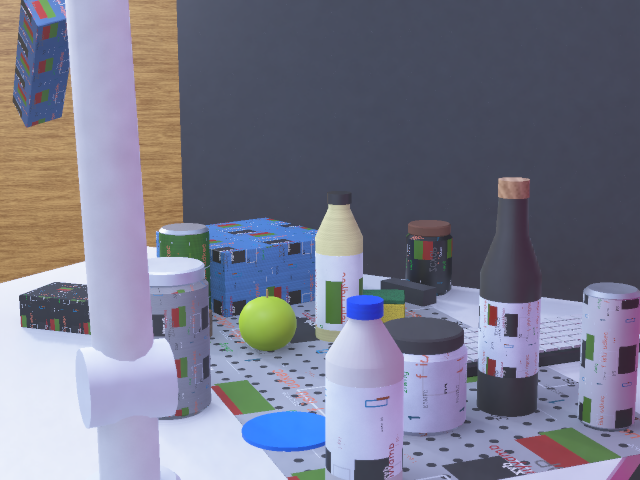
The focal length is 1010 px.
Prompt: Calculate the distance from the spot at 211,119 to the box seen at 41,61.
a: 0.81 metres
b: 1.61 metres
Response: a

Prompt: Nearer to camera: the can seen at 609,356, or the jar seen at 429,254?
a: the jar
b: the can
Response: b

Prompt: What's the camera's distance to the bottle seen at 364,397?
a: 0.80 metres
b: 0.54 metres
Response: a

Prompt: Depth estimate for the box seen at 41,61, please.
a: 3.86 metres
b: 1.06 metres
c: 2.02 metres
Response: b

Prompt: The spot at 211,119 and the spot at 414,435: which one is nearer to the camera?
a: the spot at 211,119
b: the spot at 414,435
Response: b

